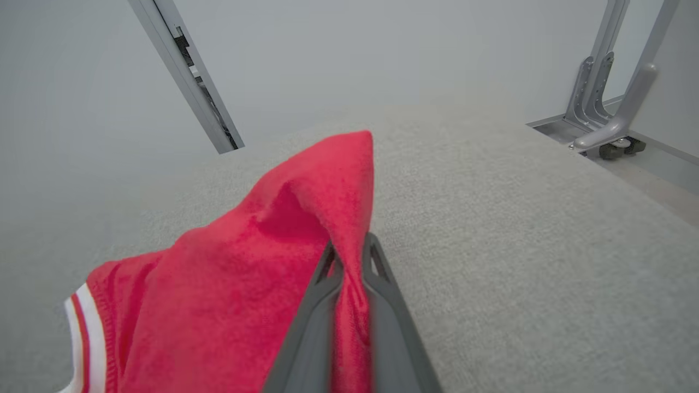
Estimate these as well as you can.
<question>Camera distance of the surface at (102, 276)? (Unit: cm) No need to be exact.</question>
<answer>Around 16 centimetres.</answer>
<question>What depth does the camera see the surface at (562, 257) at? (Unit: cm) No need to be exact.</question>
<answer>I'd say 16 centimetres.</answer>
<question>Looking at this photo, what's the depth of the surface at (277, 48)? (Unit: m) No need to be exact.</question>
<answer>Approximately 0.54 metres.</answer>
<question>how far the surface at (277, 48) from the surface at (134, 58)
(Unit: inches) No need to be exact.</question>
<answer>It's about 10 inches.</answer>
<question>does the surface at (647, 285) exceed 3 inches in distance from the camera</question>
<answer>Yes</answer>
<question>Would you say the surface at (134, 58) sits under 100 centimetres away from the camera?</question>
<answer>Yes</answer>
